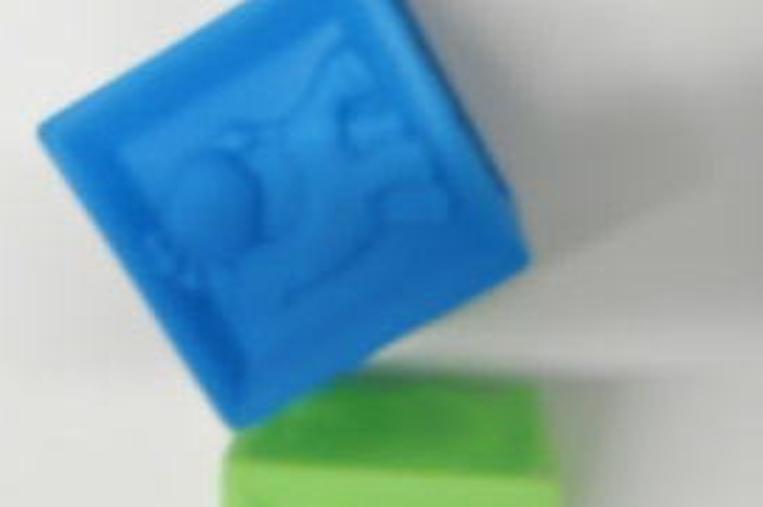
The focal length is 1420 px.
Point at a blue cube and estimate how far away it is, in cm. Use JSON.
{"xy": [291, 181], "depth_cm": 21.0}
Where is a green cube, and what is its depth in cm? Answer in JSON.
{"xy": [398, 505], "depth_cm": 22.0}
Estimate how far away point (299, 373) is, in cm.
21.6
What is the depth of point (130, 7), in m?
0.25
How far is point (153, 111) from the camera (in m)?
0.21
